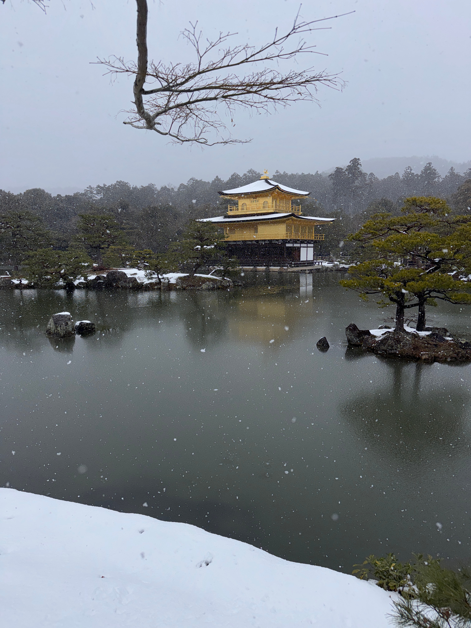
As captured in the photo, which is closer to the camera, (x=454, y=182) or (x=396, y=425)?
(x=396, y=425)

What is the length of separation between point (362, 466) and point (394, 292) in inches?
208

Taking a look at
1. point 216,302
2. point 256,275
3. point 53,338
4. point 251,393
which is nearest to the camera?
point 251,393

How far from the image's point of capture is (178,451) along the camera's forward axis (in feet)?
14.8

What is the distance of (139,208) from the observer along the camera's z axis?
51594mm

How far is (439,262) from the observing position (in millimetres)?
7969

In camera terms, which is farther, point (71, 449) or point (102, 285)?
point (102, 285)

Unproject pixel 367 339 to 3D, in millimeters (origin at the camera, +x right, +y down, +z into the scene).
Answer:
(3474, 661, 8734)

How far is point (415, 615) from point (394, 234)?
7.84 metres

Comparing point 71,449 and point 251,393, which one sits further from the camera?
point 251,393

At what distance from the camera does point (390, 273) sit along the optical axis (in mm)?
8422

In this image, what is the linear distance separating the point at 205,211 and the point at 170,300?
2542 centimetres

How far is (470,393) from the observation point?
19.6ft

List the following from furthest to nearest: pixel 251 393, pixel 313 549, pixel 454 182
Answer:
pixel 454 182 > pixel 251 393 > pixel 313 549

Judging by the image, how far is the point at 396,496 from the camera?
12.0 ft

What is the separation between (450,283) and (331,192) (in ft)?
250

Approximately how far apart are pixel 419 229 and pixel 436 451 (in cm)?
572

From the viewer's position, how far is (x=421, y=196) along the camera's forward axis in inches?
334

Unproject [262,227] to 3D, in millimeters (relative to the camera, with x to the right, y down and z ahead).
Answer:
(2389, -7617, 29203)

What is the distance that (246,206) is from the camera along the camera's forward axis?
30906mm

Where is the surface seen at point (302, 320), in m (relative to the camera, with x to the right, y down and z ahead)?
(2.39, 0.22, 11.80)

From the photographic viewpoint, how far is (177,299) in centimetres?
1653

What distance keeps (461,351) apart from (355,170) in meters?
60.6
